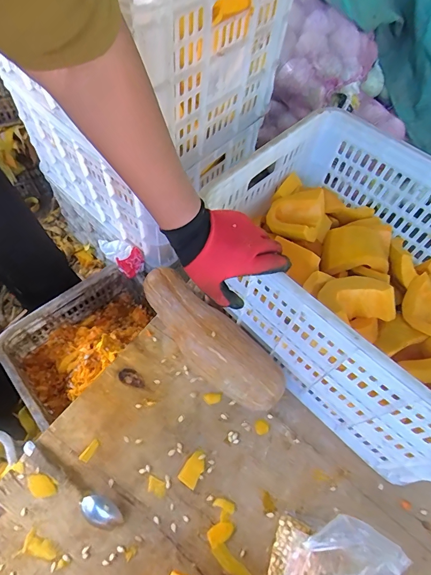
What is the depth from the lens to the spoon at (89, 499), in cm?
57.8
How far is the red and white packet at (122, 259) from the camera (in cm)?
90.0
